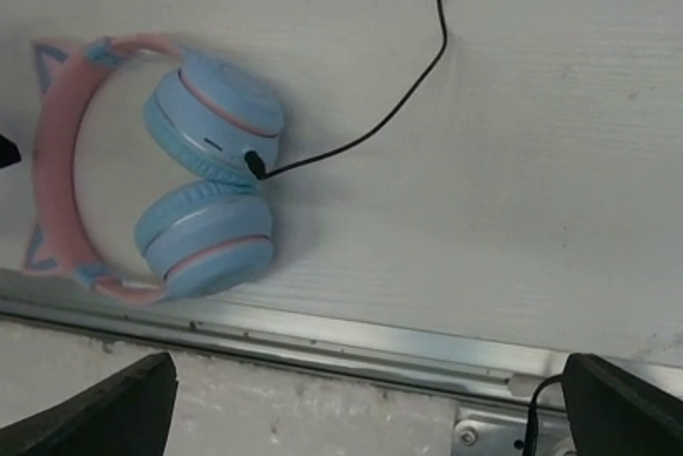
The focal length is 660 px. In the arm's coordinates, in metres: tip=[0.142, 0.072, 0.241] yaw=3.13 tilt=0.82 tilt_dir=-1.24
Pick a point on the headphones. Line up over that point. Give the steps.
Headphones: pixel (210, 235)
Going straight down, the gripper lands at: (515, 269)
Offset right in the image ≈ -0.166 m
Offset up in the image ≈ 0.022 m
Image right, in the arm's axes = (cos(yaw), sin(yaw)) = (cos(3.13), sin(3.13)) = (-1.000, 0.012)
Image up, in the arm's axes = (-sin(yaw), cos(yaw)) = (-0.012, -1.000)
Move = offset right × image right + offset up × image up = -0.166 × (-1.000, 0.012) + 0.022 × (-0.012, -1.000) = (0.166, -0.024) m
New position = tip + move = (0.142, 0.072) + (0.166, -0.024) = (0.308, 0.048) m
Length of the move = √(0.166² + (-0.024)²) = 0.168 m
Lined up already (within 0.02 m)? 0.168 ≥ 0.02, so no
